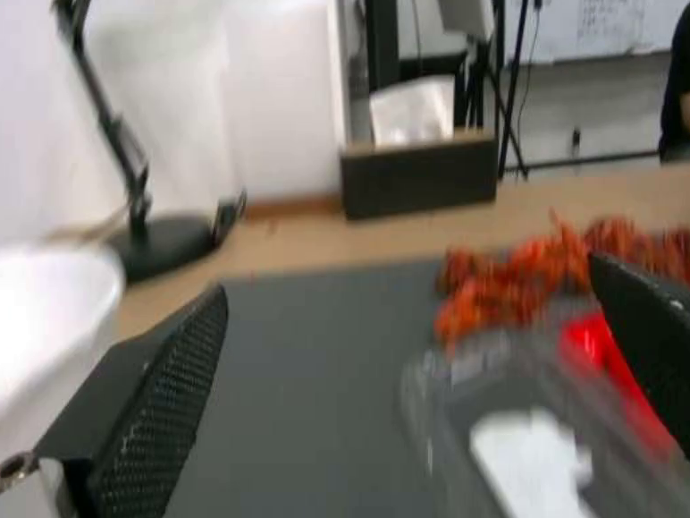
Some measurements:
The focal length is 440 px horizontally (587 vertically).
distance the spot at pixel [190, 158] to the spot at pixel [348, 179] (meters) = 0.291
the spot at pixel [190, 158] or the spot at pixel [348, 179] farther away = spot at pixel [190, 158]
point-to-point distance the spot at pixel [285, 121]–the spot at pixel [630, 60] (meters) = 2.664
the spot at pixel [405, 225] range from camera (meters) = 0.608
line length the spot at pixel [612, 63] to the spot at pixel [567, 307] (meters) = 2.907
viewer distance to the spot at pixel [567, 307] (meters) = 0.348
